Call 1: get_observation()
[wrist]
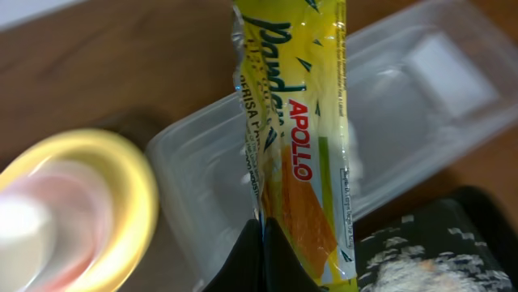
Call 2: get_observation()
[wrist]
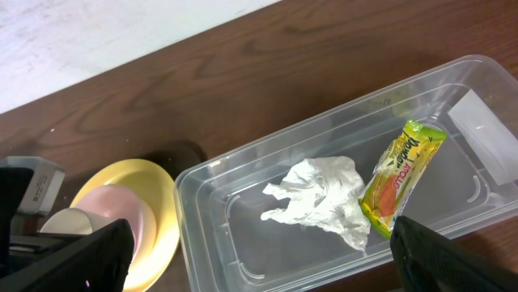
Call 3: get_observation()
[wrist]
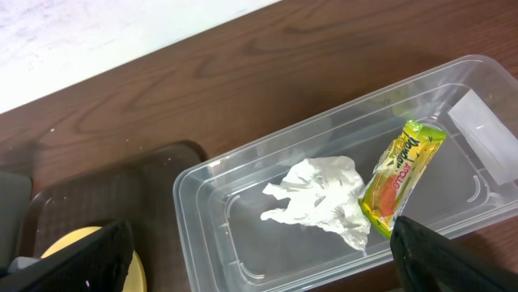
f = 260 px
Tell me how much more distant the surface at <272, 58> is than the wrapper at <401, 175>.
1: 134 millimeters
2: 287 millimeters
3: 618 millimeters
1
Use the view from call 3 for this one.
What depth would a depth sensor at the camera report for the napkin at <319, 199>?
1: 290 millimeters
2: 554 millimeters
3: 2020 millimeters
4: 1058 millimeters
1
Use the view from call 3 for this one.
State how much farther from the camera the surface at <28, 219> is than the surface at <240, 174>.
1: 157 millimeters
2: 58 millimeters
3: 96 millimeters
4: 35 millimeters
3
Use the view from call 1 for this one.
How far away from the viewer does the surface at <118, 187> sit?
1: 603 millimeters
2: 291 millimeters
2
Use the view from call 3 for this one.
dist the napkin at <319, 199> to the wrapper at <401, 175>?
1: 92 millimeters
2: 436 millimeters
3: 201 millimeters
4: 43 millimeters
1
